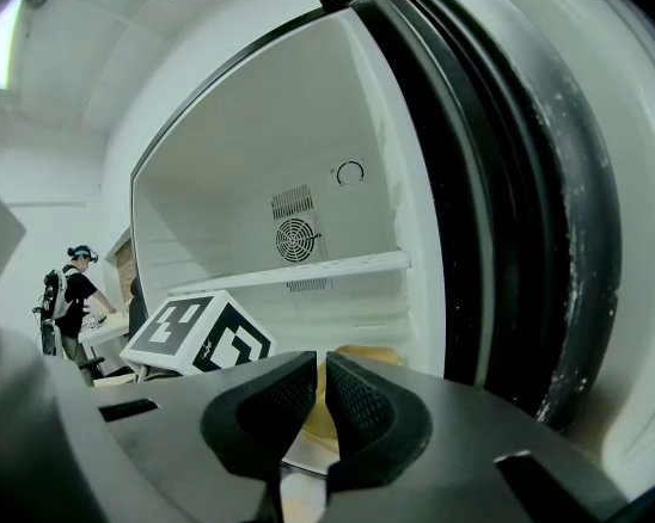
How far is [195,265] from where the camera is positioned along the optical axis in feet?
1.013

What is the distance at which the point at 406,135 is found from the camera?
7.7cm

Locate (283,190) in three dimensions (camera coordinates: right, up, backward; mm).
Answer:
(-86, 143, -342)

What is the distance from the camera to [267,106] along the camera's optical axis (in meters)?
0.160

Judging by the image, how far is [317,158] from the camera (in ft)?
0.990

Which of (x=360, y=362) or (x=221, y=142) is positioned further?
(x=221, y=142)

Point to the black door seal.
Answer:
(500, 202)

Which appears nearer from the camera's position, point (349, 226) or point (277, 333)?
point (349, 226)

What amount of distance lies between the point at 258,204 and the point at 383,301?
0.319 metres

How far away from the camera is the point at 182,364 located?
0.071 m

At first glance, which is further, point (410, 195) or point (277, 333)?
point (277, 333)

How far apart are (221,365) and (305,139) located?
294 millimetres

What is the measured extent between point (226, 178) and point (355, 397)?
37.1cm

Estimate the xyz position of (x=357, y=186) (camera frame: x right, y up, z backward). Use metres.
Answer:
(0.052, 0.127, -0.294)

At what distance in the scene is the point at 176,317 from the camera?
0.106m

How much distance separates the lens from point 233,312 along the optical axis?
0.390 feet

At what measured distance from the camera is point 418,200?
0.264 feet

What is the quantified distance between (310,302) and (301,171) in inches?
10.20
